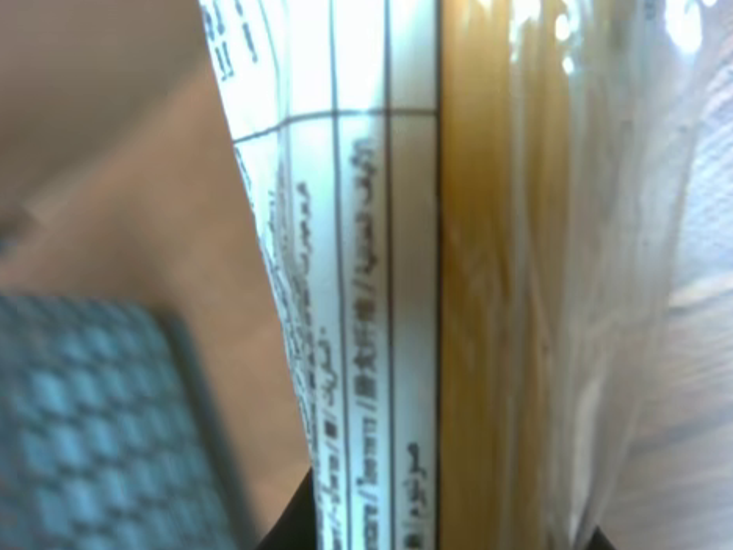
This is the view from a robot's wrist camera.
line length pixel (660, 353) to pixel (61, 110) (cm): 55.3
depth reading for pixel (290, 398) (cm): 44.0
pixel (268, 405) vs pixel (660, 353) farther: pixel (268, 405)
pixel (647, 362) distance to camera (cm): 29.8
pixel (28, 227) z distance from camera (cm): 65.3
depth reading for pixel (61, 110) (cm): 51.1
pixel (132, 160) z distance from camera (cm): 55.6
